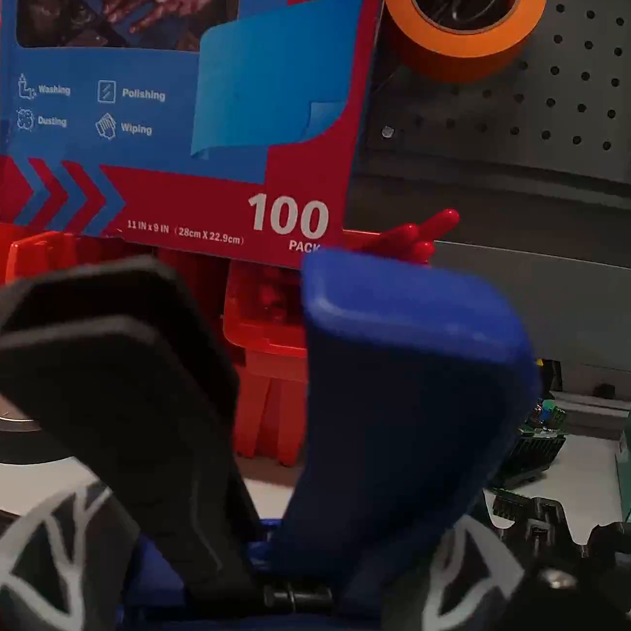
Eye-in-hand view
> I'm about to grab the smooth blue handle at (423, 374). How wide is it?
2.8 centimetres.
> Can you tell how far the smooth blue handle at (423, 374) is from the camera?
5.6 centimetres.
